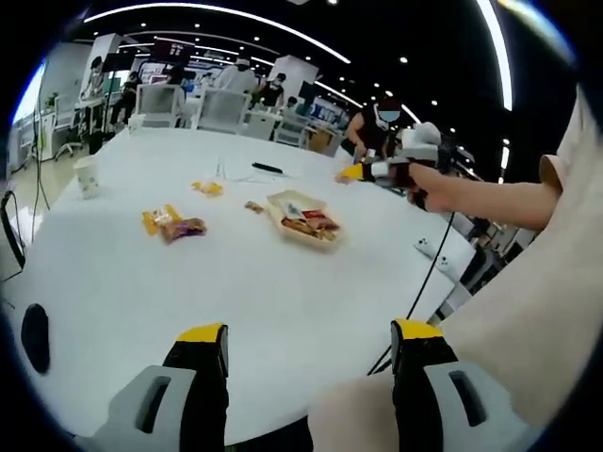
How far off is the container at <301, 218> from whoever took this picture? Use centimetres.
It's 49.4 centimetres away.
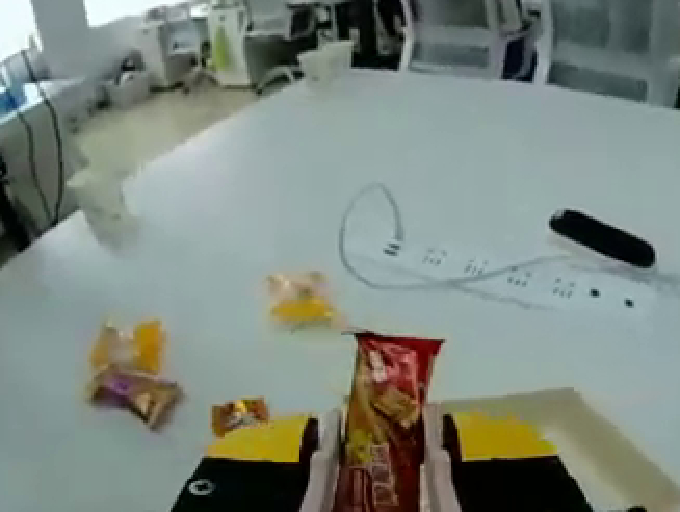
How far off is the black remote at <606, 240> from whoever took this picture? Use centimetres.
It's 37.8 centimetres away.
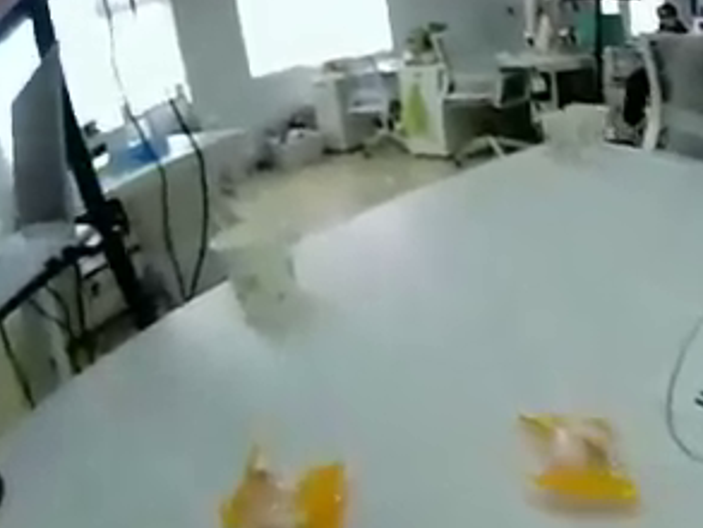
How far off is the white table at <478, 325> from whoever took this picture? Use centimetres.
It's 39.2 centimetres away.
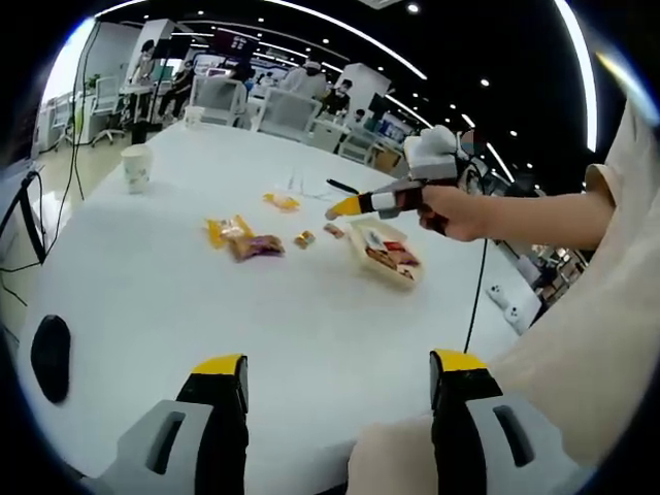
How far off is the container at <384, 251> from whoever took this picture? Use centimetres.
It's 48.5 centimetres away.
